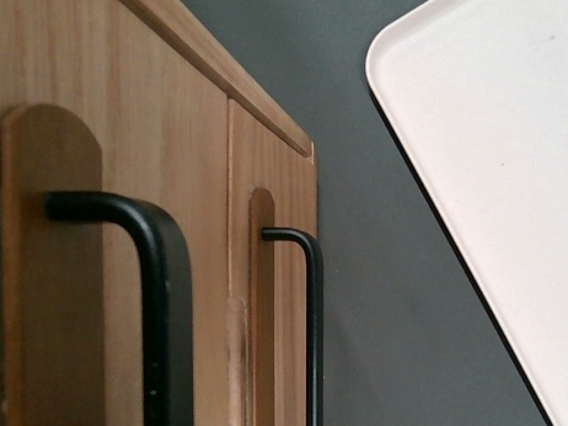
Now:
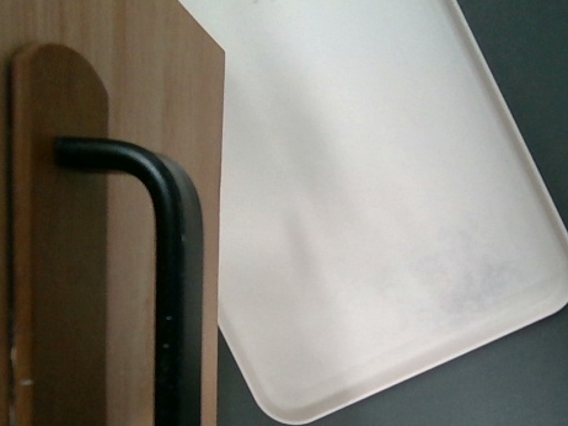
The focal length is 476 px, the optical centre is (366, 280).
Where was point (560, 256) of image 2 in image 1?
out of view
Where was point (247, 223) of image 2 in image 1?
[548, 263]
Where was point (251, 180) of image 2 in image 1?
[551, 218]
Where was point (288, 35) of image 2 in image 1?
out of view
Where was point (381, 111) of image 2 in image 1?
out of view
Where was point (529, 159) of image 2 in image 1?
out of view
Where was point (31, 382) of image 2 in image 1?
on the gripper
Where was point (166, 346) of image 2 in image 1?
on the gripper
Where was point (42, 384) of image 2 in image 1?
on the gripper
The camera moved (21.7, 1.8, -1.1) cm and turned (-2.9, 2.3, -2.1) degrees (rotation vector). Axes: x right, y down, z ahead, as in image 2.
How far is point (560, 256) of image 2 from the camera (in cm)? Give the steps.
In image 1: out of view, so can't triangulate
Depth by eye ≈ 34.8 cm
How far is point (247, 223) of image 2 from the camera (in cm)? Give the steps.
In image 1: (548, 263)
Lens distortion: small
Without the rotation = (548, 263) rotated by (2.9, -2.3, 2.1) degrees = (528, 246)
Parallax in x = 528 - 247 = 281 px
Pixels from centre = 528 - 366 = 162 px
Depth = (focal length * move right - pixels from centre * move ahead) / parallax = (476 * 21.7 - 162 * (-1.1)) / 281 = (10329.2 - (-178.2)) / 281 = 10507.4 / 281 = 37.4 cm
